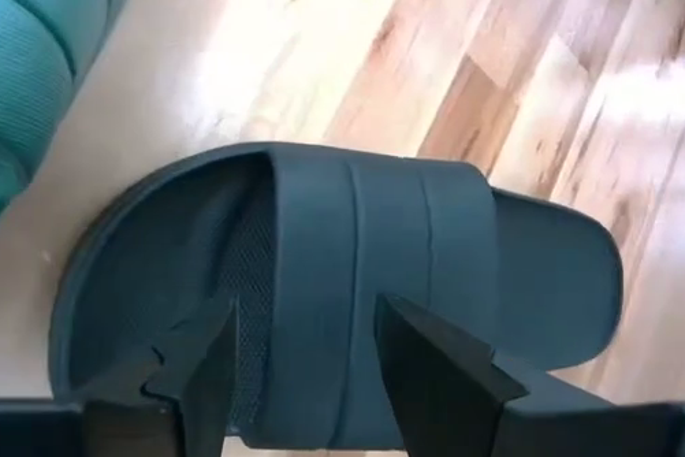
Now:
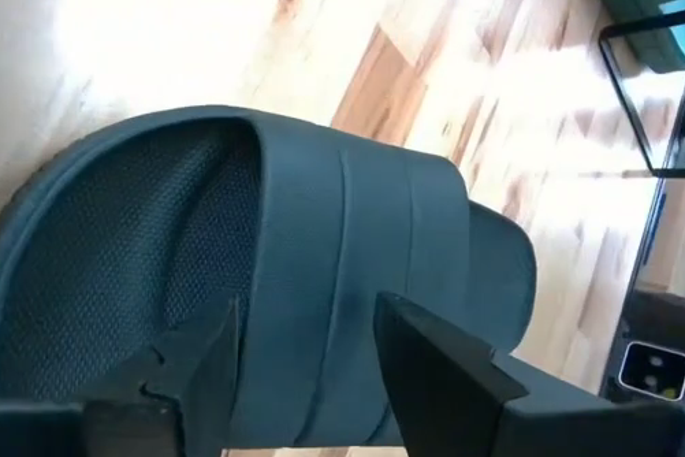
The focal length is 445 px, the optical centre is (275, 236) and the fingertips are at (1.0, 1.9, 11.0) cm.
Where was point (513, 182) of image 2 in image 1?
[621, 197]
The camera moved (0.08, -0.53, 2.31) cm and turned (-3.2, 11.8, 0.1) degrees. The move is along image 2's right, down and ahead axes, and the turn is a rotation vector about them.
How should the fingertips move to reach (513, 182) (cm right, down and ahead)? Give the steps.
Same point in image 1: (621, 197)
Lens distortion: small, but the point shifts too little to triangulate reliably
Depth by eye ≈ 27.6 cm
Right of the camera = (x - centre x) · depth / focal length = (513 - 275) · 27.6 / 445 = 14.8 cm
Down from the camera = (y - centre y) · depth / focal length = (182 - 236) · 27.6 / 445 = -3.3 cm
Offset = (right, down, depth) - fingertips = (14.8, -3.3, 27.6) - (1.0, 1.9, 11.0) = (13.8, -5.2, 16.6) cm
Between the fingers? no
